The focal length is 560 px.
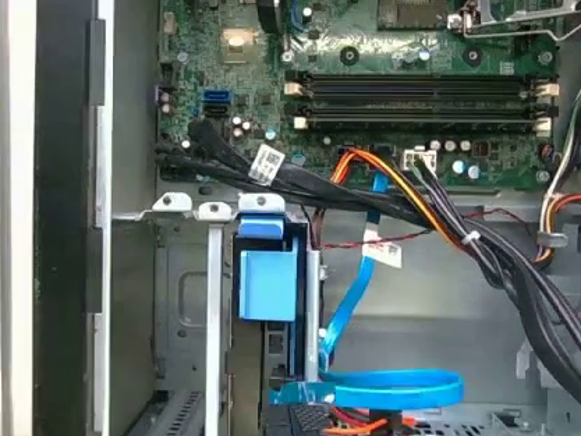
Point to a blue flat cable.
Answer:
[369, 385]

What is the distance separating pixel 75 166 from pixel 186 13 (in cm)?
19.1

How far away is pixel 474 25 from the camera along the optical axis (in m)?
0.337

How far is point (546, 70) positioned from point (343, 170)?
0.145m

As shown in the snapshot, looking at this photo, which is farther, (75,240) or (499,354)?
(499,354)

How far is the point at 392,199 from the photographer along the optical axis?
30.3 centimetres

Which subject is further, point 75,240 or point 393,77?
point 393,77

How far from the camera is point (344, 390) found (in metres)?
0.207

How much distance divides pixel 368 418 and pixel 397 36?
23.2 cm

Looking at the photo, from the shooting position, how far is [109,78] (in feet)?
0.650

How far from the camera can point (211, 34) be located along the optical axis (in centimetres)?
34.7

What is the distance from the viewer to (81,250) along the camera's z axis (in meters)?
0.194

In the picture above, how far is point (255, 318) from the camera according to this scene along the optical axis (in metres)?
0.209

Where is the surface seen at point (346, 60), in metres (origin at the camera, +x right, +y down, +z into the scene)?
(0.034, -0.098, 0.345)

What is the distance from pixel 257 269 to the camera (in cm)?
20.9

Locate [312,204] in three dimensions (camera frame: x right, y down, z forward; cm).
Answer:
(1.1, -0.7, 29.0)

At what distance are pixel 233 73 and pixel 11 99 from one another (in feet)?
0.522

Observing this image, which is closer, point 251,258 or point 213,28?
point 251,258
